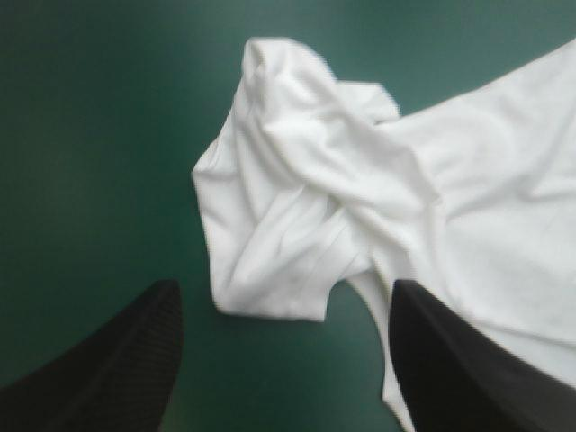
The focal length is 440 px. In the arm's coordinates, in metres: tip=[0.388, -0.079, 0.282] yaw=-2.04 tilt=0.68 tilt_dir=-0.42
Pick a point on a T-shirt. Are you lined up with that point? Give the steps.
T-shirt: pixel (325, 188)
Where the gripper would land if it went straight down: (301, 327)
Gap right in the picture: about 0.023 m
Gap up in the picture: about 0.101 m
Picture right, in the arm's axes = (cos(yaw), sin(yaw)) = (cos(-2.04), sin(-2.04)) = (-0.452, -0.892)
Picture up, in the arm's axes = (-sin(yaw), cos(yaw)) = (0.892, -0.452)
Move = gap right * picture right + gap up * picture up = 0.023 * (-0.452, -0.892) + 0.101 * (0.892, -0.452) = (0.080, -0.066) m
Target = tip + move = (0.388, -0.079) + (0.080, -0.066) = (0.468, -0.145) m
Length of the move = sqrt(0.080^2 + (-0.066)^2) = 0.104 m
Lined up (within 0.02 m)? 0.104 >= 0.02, so no
